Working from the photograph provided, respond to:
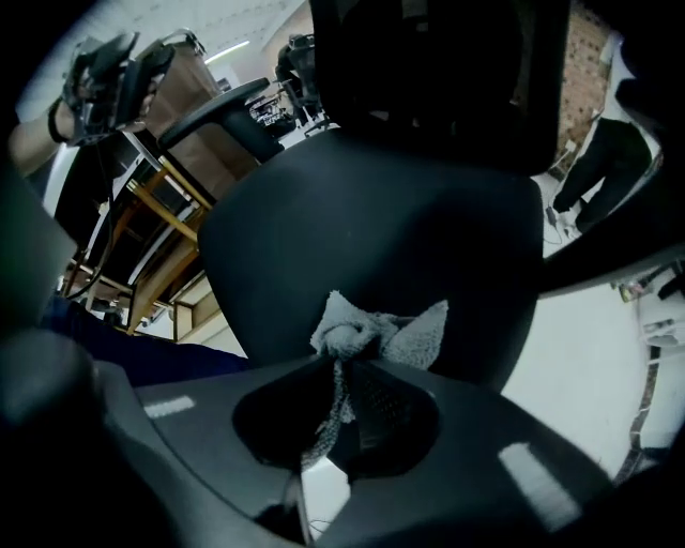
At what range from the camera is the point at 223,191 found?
558 mm

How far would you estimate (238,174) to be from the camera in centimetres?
57.2

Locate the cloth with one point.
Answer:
[377, 331]

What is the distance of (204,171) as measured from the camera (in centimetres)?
46.4

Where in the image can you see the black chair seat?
(374,230)

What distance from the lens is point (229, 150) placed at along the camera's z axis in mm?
477
